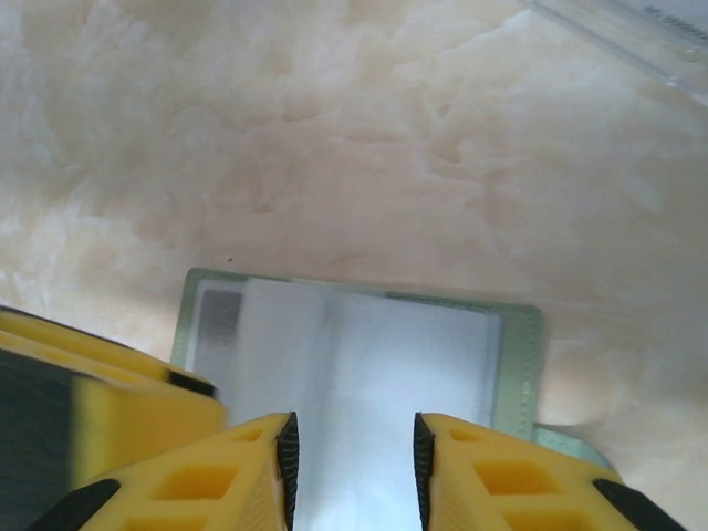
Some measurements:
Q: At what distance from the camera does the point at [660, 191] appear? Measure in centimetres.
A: 14.4 centimeters.
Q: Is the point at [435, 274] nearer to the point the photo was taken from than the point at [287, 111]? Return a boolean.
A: True
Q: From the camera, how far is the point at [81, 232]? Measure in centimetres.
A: 24.7 centimeters.
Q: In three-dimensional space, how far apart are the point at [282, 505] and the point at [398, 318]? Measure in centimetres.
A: 9.1 centimeters.
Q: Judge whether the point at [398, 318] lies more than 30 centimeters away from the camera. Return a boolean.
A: False
